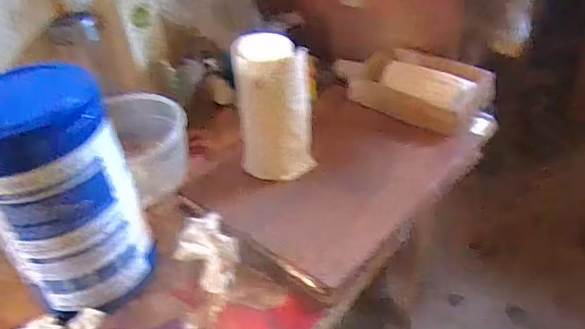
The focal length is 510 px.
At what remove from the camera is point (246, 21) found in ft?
2.528

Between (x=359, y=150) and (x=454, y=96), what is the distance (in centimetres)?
14.5

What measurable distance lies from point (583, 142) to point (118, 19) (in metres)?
1.605

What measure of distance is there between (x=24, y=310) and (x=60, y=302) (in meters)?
0.150

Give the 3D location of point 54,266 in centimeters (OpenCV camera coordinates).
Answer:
(-22.1, 9.5, 46.8)

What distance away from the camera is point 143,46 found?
741 mm

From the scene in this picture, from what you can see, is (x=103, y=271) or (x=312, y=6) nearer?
(x=103, y=271)

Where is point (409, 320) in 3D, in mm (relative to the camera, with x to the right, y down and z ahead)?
(233, 310, 1006)

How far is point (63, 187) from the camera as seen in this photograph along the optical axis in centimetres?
42.6

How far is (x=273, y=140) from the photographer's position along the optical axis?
1.890 feet

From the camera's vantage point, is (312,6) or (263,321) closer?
(263,321)

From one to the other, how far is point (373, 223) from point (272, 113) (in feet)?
0.525

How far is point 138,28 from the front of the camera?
0.732m

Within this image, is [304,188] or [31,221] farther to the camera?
[304,188]

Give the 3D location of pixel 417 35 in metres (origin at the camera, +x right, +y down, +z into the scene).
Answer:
(0.193, -0.199, 0.778)

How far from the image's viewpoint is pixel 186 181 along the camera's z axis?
635 mm

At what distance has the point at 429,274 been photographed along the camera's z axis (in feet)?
3.580

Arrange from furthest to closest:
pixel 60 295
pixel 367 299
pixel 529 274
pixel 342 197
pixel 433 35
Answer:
pixel 529 274 > pixel 367 299 > pixel 433 35 > pixel 342 197 > pixel 60 295

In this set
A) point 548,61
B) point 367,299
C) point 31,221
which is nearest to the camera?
point 31,221

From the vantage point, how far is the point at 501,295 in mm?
1074

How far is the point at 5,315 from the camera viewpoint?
22.50 inches

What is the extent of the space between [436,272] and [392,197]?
24.34 inches

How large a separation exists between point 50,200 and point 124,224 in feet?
0.241
